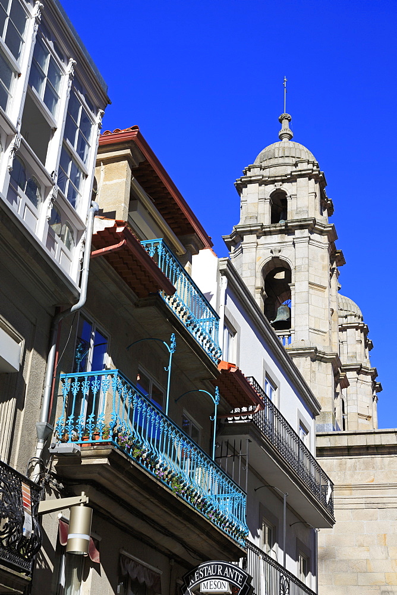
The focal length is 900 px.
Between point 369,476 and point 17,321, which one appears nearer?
point 17,321

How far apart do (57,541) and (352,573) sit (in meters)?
17.3

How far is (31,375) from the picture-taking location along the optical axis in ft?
36.2

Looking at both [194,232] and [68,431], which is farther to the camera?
[194,232]

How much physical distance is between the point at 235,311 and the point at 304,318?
54.0 ft

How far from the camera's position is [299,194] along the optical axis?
38344mm

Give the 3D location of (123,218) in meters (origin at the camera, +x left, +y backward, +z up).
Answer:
(1.17, -13.95, 1.23)

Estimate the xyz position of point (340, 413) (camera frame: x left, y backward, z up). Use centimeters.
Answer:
(-671, -4222, -545)

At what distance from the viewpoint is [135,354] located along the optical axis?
14141 mm

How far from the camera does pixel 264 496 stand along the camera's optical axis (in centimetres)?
2005

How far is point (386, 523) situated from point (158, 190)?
15.5m

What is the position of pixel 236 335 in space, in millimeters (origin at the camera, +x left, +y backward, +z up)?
(-831, -19406, -818)

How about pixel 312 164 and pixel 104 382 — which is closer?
pixel 104 382

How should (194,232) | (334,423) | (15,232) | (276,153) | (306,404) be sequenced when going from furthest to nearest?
(276,153), (334,423), (306,404), (194,232), (15,232)

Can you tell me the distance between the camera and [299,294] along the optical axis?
36219 mm

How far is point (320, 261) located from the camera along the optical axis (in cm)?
3697

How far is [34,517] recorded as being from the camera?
9.95 meters

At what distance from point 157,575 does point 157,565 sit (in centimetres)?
15

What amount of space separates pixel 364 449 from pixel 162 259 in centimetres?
1570

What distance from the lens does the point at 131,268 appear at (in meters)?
13.0

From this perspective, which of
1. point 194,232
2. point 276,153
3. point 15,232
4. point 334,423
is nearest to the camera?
point 15,232

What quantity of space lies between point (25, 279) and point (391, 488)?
19.0 m

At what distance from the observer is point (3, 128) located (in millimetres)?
10305
